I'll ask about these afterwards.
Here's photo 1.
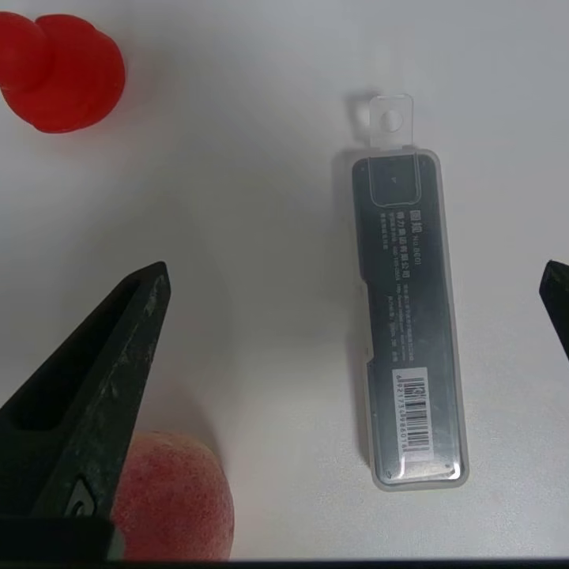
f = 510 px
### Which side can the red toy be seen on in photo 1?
left

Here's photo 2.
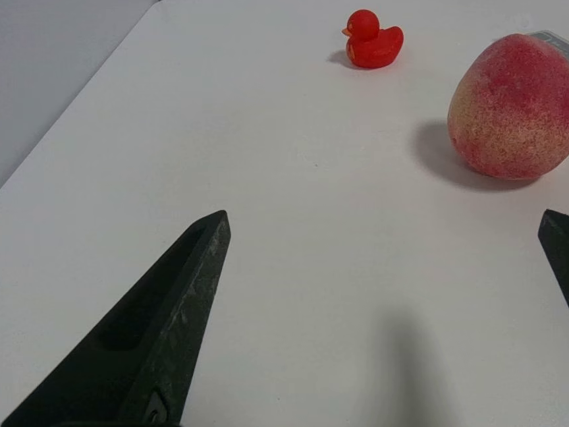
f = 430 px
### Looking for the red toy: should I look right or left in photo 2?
right

